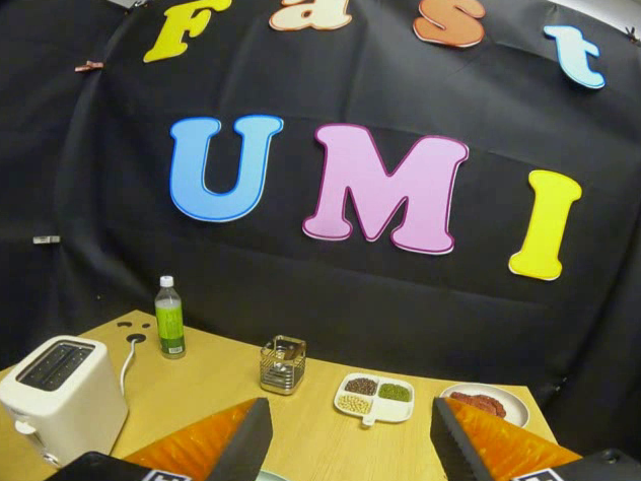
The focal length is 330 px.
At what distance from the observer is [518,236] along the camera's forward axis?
0.67m

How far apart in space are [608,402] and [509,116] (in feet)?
3.00

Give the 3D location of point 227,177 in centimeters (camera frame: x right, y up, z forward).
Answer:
(-23.4, 18.5, 80.2)

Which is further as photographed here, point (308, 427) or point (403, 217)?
point (403, 217)

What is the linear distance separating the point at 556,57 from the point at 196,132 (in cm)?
98.0

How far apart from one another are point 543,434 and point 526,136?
746 mm

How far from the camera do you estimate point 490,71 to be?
2.061 feet

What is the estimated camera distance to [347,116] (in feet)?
2.36

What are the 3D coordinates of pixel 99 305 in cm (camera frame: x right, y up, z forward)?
(-80.5, -23.8, 98.7)

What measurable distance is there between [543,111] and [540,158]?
146 millimetres

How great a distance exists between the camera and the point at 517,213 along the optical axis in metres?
0.66

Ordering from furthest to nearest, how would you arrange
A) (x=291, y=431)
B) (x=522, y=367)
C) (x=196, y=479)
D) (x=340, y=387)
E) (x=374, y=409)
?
(x=522, y=367) → (x=340, y=387) → (x=374, y=409) → (x=291, y=431) → (x=196, y=479)

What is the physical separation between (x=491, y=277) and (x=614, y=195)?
17.04 inches

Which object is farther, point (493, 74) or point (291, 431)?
point (493, 74)

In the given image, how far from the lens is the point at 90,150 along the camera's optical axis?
0.90 m

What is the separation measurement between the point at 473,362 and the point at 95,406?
0.82m

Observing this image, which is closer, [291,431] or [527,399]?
[291,431]

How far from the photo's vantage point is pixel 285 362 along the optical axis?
60.2cm

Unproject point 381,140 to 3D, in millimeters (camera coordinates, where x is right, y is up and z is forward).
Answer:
(131, 261, 710)

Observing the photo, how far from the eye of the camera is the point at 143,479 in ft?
0.20

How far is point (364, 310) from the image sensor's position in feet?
2.52

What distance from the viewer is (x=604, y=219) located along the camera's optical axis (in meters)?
0.61

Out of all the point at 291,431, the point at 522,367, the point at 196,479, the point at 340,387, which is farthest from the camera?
the point at 522,367
